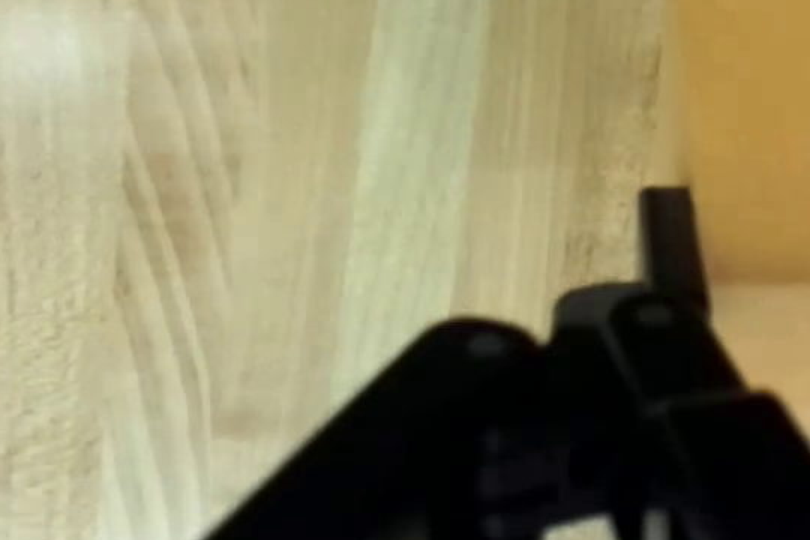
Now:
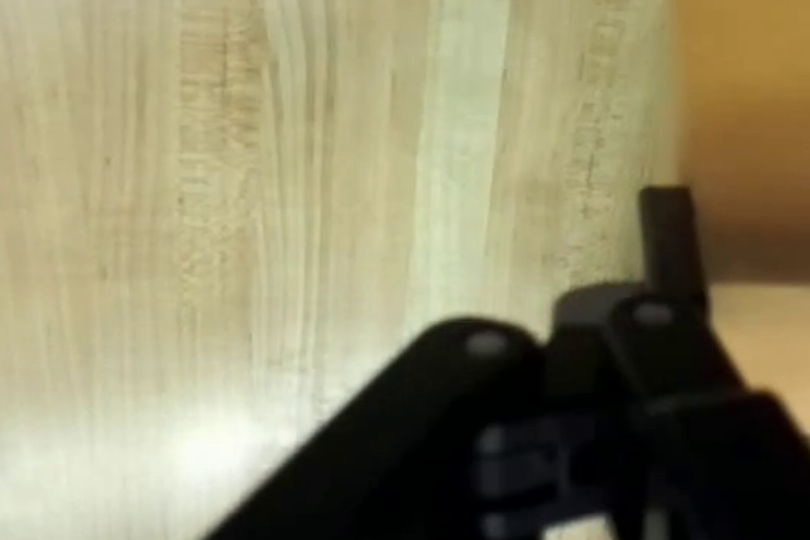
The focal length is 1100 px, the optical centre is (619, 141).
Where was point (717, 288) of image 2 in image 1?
moved
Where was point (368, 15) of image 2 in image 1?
out of view
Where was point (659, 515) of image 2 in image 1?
on the gripper
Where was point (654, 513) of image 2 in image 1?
on the gripper
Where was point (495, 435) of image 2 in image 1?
on the gripper
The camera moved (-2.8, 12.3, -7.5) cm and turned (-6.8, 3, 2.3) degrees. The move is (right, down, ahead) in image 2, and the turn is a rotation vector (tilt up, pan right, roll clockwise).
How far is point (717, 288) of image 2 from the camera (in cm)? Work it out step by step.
In image 1: it moved, so can't triangulate
Depth by eye ≈ 14.9 cm
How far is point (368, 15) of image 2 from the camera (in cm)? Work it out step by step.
In image 1: out of view, so can't triangulate
Depth by eye ≈ 36.2 cm
